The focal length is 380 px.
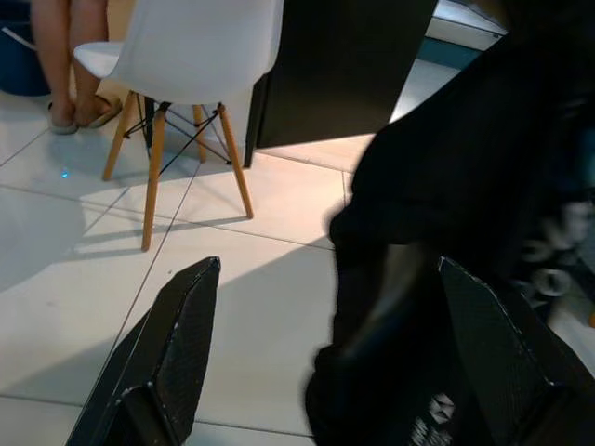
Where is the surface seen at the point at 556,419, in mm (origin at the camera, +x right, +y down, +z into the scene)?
(47, 37, 68)

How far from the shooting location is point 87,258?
3.064 ft

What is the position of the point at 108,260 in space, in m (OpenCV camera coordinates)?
(-0.482, 0.111, 0.942)

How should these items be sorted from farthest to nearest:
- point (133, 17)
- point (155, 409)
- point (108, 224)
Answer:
point (108, 224) → point (133, 17) → point (155, 409)

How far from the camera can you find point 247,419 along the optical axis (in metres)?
0.746

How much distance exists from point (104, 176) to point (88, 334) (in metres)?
0.532

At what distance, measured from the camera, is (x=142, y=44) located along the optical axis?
0.743 meters

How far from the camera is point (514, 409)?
7.5cm

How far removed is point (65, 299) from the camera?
0.850 metres

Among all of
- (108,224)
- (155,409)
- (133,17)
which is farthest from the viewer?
(108,224)

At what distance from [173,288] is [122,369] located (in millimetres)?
21

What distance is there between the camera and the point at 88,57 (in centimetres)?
93.7

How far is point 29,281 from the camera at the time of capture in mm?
865

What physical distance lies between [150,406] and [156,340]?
0.039 ft

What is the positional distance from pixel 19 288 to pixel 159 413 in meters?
1.003

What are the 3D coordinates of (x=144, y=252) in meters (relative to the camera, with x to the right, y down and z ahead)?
(-0.406, 0.093, 0.982)

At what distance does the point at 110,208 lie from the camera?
106.8 cm

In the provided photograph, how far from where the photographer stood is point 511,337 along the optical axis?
0.253 ft

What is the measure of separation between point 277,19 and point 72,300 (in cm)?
79.6

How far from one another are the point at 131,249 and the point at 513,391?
103.0 cm

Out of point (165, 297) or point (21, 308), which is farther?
point (21, 308)

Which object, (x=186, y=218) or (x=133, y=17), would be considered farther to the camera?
(x=186, y=218)
